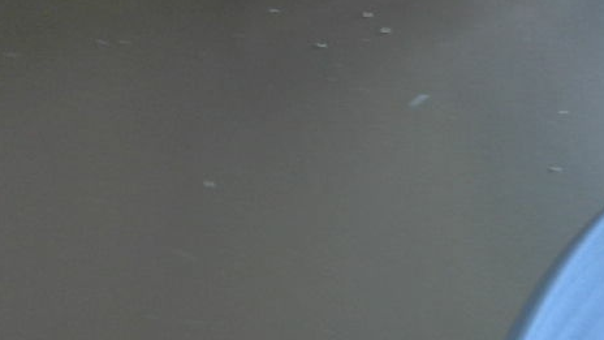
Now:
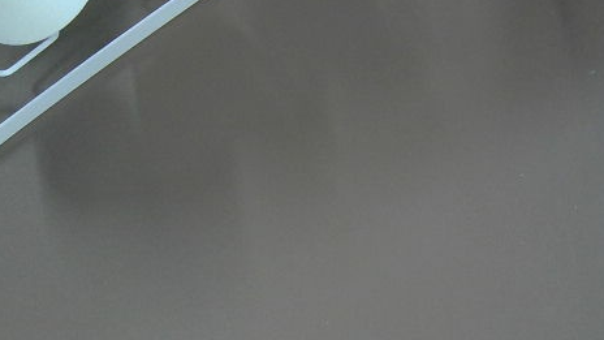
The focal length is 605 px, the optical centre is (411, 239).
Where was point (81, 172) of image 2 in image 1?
out of view
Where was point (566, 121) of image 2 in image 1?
out of view
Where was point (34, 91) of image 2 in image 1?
out of view
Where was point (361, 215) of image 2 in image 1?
out of view
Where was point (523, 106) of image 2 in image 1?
out of view
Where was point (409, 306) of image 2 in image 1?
out of view
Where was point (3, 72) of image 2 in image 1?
out of view
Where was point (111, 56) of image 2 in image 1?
out of view
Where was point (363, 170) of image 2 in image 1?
out of view
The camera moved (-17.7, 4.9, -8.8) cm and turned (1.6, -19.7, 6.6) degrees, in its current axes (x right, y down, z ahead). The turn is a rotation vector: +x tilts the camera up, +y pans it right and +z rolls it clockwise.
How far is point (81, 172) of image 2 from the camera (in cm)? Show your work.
In image 1: out of view, so can't triangulate
Estimated depth: about 37.1 cm
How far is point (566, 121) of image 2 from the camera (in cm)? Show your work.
In image 1: out of view, so can't triangulate
Estimated depth: about 35.5 cm
